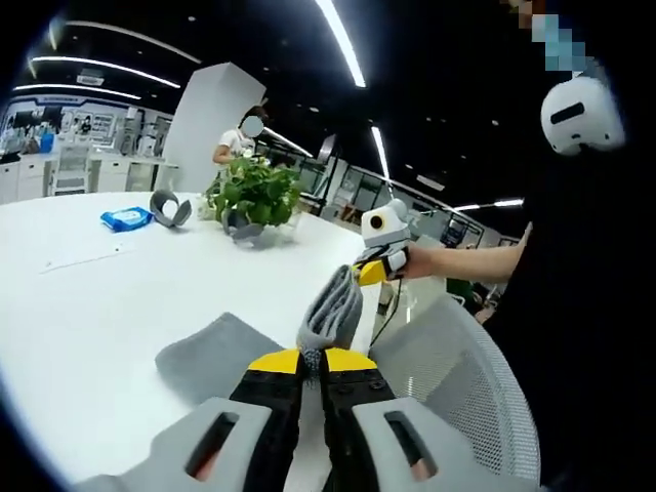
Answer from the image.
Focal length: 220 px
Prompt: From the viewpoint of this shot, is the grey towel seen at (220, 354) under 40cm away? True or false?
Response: True.

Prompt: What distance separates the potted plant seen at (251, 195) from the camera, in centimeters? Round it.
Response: 73cm.

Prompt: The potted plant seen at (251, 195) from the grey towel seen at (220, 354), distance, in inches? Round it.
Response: 23in.

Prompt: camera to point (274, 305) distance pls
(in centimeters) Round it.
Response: 45cm.

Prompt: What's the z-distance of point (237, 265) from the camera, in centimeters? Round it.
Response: 55cm.

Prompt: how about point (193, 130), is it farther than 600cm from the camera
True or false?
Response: False.

